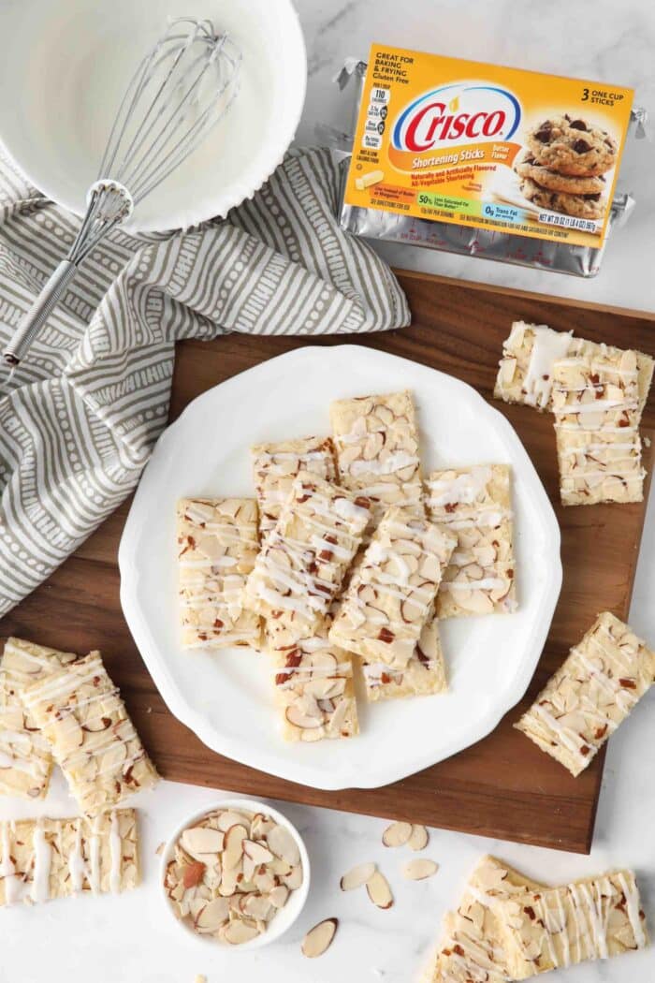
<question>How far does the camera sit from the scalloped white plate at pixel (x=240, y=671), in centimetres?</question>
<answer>88 cm</answer>
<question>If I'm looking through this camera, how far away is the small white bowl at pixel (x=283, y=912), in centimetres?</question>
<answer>89 cm</answer>
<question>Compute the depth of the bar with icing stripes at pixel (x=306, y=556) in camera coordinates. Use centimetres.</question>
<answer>85 cm</answer>
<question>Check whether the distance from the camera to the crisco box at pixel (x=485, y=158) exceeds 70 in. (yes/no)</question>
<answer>no</answer>
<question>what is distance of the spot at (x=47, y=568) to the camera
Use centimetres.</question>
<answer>87 cm</answer>
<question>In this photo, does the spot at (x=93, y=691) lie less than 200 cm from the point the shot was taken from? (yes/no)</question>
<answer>yes</answer>
